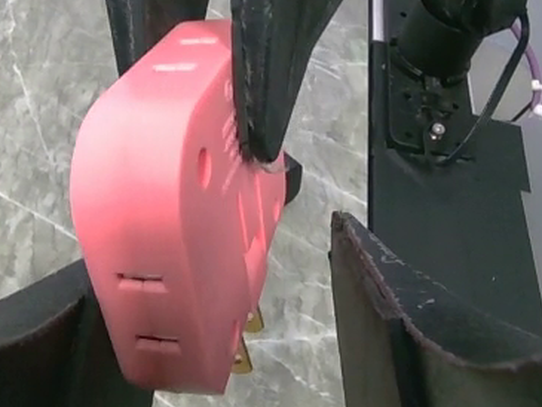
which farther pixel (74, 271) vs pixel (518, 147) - pixel (518, 147)
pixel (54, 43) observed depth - 0.429 metres
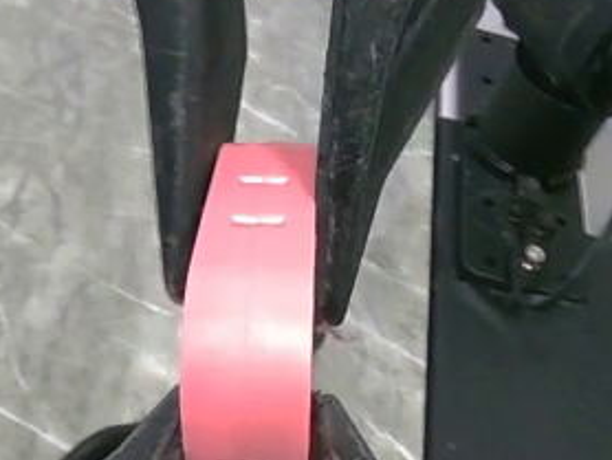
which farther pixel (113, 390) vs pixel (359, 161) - pixel (113, 390)
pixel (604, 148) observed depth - 0.526 metres
